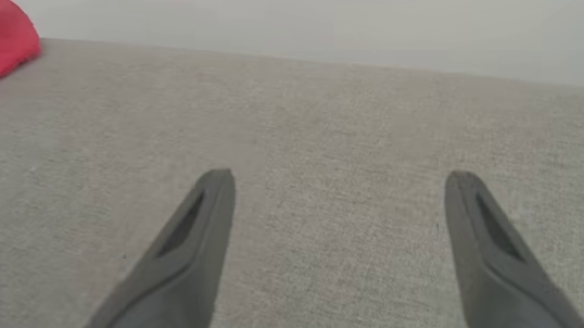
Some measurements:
Which of the spot at <333, 211> and the spot at <416, 287> is at the greater distance from the camera?
The spot at <333, 211>.
Which of the spot at <212, 28> and the spot at <468, 134> is at the greater distance from the camera?
The spot at <212, 28>.
Which of the spot at <576, 211> and the spot at <370, 178> is at the greater distance from the camera?
The spot at <370, 178>.
Where along the depth axis is the spot at <359, 209>, counting from the camera?
228 millimetres.
Estimate the distance that separates the spot at <576, 211> and the spot at <416, 287>.
77 millimetres.
